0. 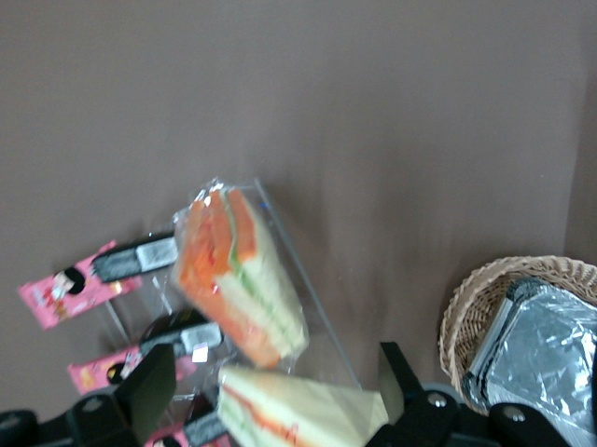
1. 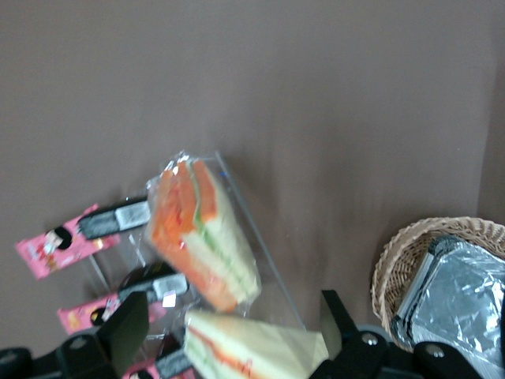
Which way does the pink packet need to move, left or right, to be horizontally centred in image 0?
right
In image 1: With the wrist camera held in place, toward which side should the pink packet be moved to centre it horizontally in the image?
right
